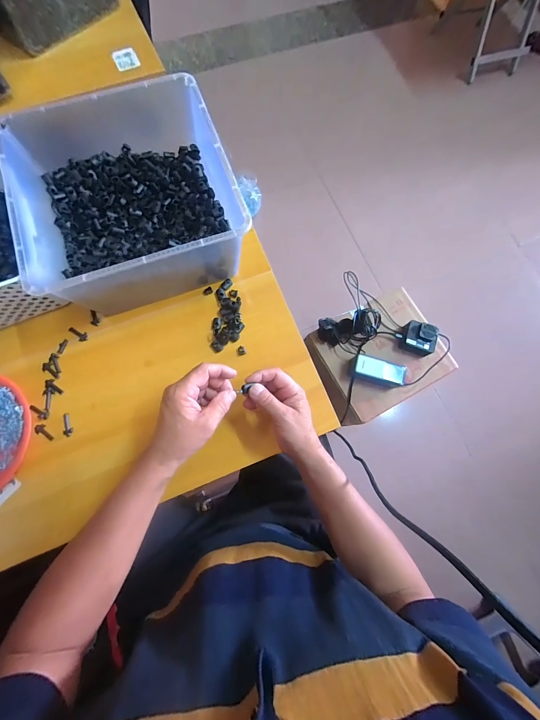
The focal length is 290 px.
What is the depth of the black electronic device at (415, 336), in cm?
75.5
